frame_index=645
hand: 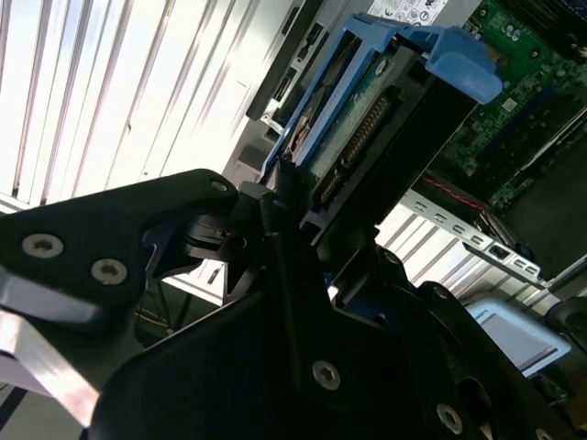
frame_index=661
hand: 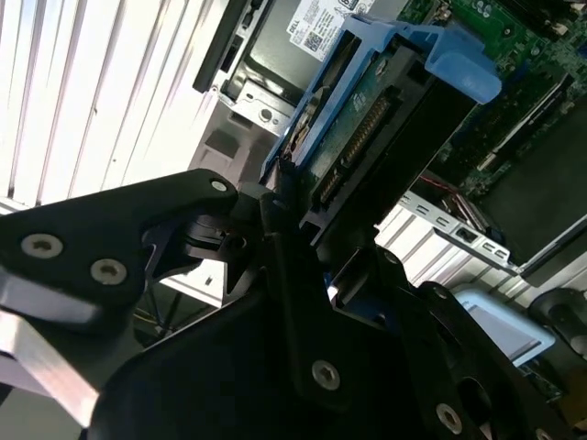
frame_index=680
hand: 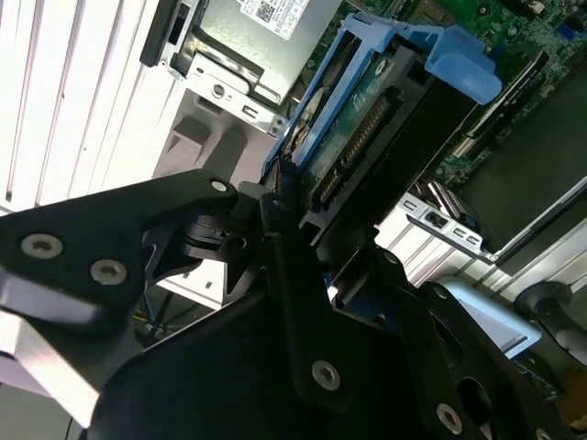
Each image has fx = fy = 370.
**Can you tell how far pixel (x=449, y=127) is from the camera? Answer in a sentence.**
That's 10.6 cm.

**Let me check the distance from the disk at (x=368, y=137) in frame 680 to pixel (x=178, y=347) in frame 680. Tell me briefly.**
About 8.2 cm apart.

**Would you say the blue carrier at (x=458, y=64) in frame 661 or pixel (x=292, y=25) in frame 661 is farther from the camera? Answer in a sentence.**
Pixel (x=292, y=25) in frame 661 is the more distant one.

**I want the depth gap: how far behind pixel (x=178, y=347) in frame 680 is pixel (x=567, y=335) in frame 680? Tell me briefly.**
Looks like 45.1 cm.

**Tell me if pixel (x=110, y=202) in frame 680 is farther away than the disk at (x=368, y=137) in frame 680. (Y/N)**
N

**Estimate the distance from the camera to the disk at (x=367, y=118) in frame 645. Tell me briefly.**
Roughly 11.6 cm.

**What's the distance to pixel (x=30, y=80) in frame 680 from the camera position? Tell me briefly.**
Estimated at 43.2 cm.

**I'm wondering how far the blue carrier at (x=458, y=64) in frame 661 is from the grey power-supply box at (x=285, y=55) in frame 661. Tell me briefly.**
About 19.1 cm.

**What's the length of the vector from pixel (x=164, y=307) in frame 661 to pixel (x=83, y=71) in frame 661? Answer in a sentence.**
The distance is about 140.6 cm.

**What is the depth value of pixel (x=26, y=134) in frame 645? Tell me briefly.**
Roughly 48.4 cm.

